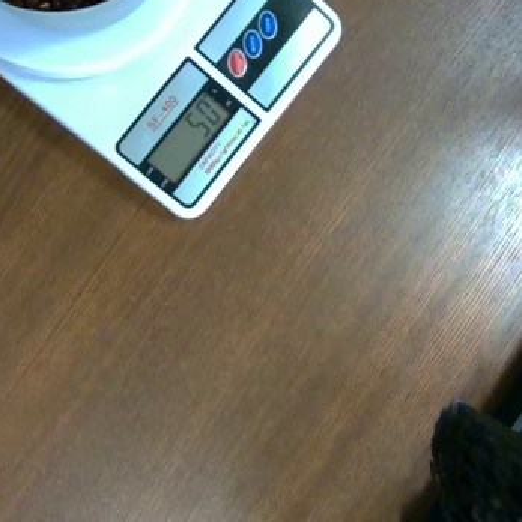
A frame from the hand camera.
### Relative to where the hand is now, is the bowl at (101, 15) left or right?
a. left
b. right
a

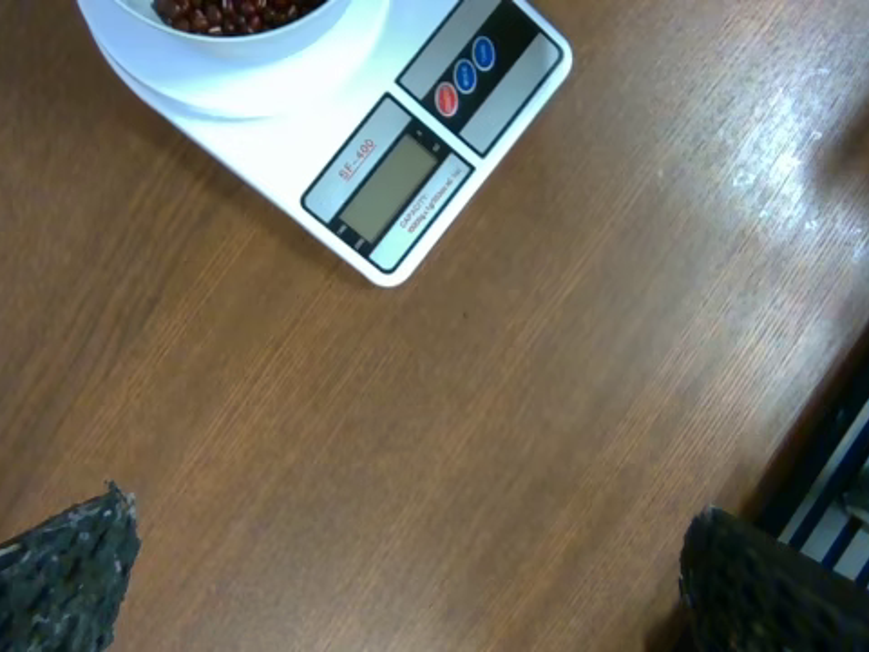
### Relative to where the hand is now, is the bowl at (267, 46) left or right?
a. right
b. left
b

